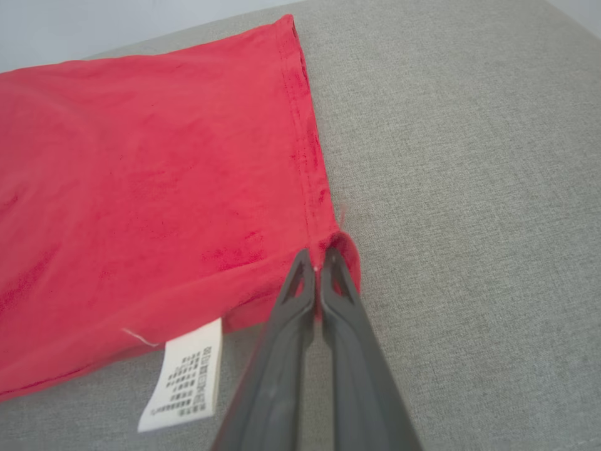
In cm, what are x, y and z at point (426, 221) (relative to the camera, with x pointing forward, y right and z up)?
(18.0, 7.6, 0.3)

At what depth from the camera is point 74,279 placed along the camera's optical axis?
19.6 centimetres

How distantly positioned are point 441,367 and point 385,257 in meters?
0.065

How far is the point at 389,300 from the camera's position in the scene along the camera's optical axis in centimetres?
16.1

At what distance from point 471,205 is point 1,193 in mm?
341

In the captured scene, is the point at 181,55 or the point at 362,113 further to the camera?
the point at 181,55

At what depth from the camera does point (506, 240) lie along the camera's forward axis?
16.6 centimetres

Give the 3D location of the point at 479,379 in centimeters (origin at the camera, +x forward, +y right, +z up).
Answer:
(13.7, 8.8, -7.5)

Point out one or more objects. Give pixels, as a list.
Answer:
- white care label (183, 376)

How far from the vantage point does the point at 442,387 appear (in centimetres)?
13.8

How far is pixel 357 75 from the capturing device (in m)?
0.259

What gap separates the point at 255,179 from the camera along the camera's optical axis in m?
0.217

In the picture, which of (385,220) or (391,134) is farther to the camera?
(391,134)

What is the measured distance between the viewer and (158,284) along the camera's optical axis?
182mm

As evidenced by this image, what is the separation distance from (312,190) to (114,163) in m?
0.158

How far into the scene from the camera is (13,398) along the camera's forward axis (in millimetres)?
171

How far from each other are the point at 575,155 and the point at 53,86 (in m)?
0.442
